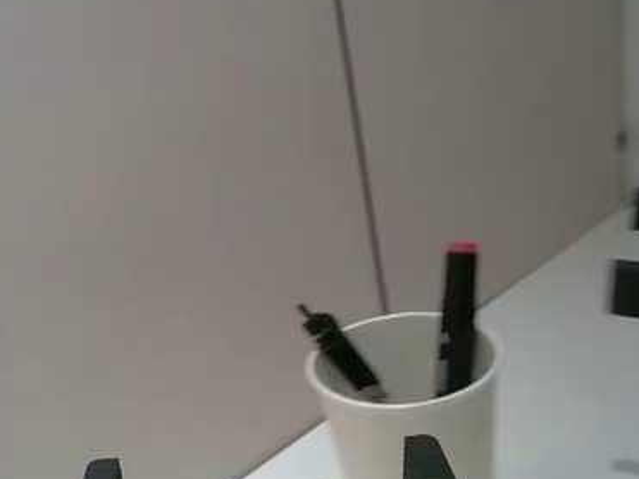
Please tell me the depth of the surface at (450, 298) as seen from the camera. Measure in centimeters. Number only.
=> 31.9
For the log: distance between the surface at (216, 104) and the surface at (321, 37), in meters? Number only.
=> 0.098
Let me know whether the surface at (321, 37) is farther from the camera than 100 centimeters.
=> No
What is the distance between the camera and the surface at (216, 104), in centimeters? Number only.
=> 38.7
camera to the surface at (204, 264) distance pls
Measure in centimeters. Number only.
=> 39.1
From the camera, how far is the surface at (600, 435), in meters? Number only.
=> 0.426
